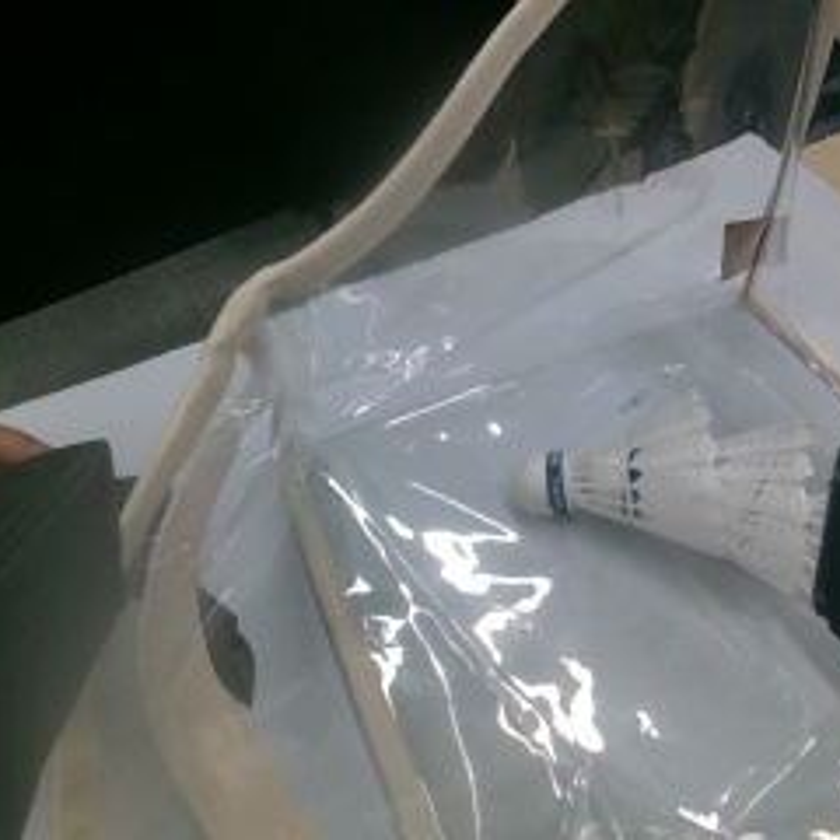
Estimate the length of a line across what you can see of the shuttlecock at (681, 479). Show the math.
Real size ≈ 5.4 cm
Edges: (664, 537), (706, 400)
Size in the image = √((706 − 664)² + (537 − 400)²) = 143 px
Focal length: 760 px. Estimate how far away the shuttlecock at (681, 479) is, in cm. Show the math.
Depth = focal length × real size ÷ size in the image = 760 × 5.4 ÷ 143 = 28.7 cm
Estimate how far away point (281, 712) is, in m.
0.28
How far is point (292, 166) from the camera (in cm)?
139.7
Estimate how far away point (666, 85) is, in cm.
26.4
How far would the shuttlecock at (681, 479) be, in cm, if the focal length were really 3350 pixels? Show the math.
Depth = focal length × real size ÷ size in the image = 3350 × 5.4 ÷ 143 = 126.5 cm
